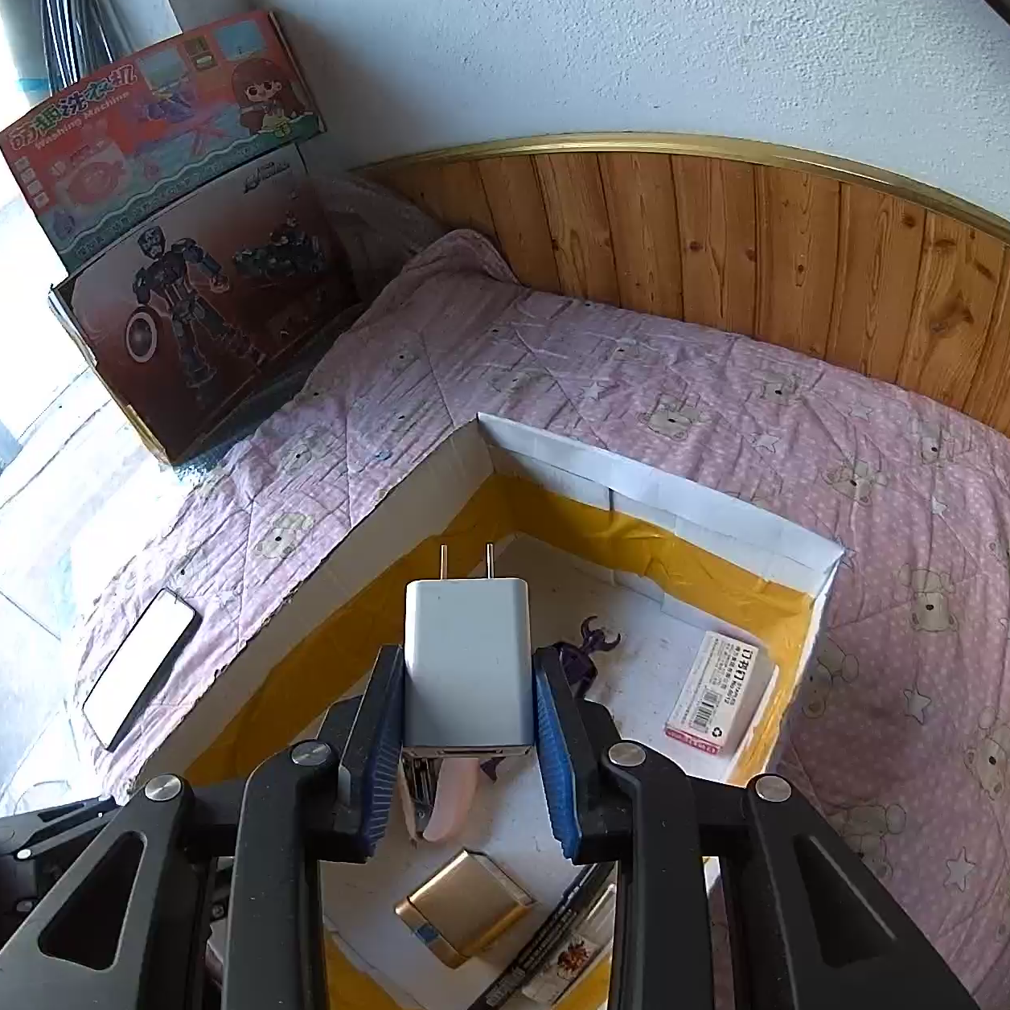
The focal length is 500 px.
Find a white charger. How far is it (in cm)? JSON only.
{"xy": [469, 682], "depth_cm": 11.0}
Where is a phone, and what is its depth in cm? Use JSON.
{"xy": [166, 627], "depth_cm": 42.5}
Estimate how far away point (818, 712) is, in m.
0.236
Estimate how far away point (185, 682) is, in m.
0.378
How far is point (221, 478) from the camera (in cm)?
54.5
